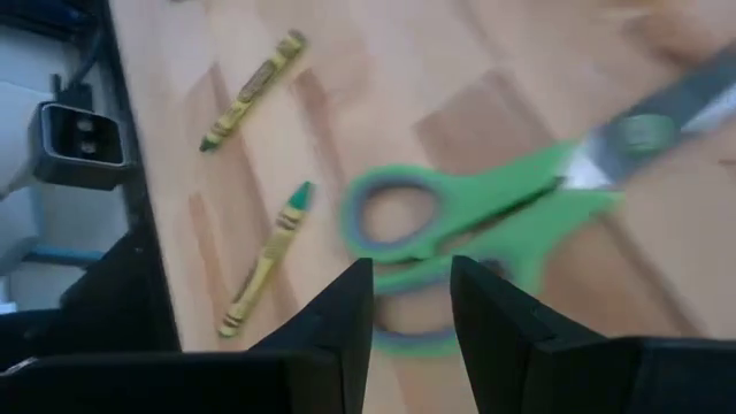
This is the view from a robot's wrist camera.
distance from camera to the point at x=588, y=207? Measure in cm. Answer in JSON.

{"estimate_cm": 11.3}

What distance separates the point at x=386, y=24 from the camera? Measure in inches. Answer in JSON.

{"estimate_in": 6.5}

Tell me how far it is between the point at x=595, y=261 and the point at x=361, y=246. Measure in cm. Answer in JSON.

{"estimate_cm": 8.4}

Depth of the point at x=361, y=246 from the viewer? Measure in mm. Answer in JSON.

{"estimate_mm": 154}

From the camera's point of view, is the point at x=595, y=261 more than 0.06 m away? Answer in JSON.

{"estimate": true}

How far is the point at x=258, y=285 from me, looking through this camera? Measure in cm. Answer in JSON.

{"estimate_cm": 18.9}

